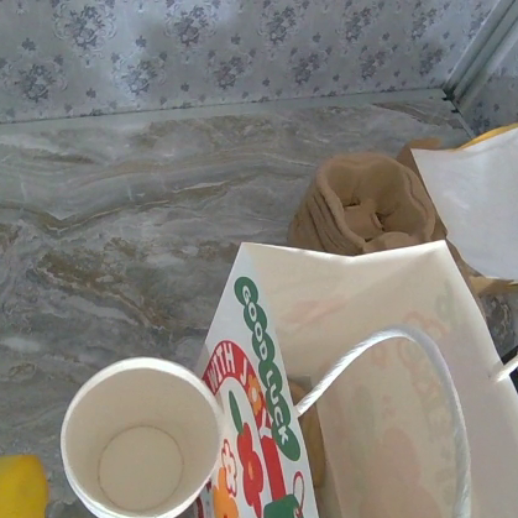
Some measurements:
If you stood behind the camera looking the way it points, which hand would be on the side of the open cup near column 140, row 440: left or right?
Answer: left
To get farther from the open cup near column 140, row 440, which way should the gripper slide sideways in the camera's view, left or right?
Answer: right
